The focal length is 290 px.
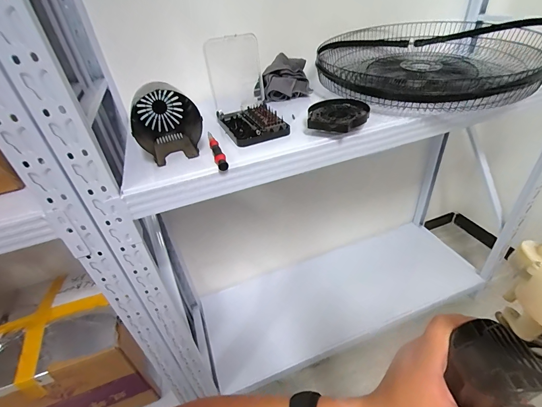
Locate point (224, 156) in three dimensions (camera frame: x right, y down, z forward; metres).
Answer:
(-0.080, -0.081, 0.498)

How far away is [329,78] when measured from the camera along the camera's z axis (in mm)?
740

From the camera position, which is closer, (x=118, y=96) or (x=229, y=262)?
(x=118, y=96)

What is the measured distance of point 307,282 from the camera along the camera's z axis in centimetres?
122.8

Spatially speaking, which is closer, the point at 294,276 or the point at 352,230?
the point at 294,276

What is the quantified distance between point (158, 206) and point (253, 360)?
2.481 feet

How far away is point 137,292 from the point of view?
1.890ft

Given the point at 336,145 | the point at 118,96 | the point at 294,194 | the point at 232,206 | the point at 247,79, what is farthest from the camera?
the point at 294,194

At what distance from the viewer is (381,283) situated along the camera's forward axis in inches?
49.33

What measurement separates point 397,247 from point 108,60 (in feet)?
4.238

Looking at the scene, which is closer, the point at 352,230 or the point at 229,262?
the point at 229,262

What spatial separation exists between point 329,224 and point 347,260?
0.199m

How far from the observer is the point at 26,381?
2.250 ft

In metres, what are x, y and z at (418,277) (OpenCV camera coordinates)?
(0.634, 0.315, 1.247)

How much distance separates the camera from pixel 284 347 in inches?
42.46

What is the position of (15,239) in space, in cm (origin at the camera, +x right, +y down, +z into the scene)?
(-38.3, 5.3, 43.7)

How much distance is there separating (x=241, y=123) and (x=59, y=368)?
737mm

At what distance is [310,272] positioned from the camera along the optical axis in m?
1.249

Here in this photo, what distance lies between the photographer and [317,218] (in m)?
1.381

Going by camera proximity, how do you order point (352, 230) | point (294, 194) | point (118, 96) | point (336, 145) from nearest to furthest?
point (336, 145), point (118, 96), point (294, 194), point (352, 230)

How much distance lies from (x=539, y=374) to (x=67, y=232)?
0.582 metres

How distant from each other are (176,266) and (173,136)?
2.227ft

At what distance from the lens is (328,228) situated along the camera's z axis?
1.418 meters
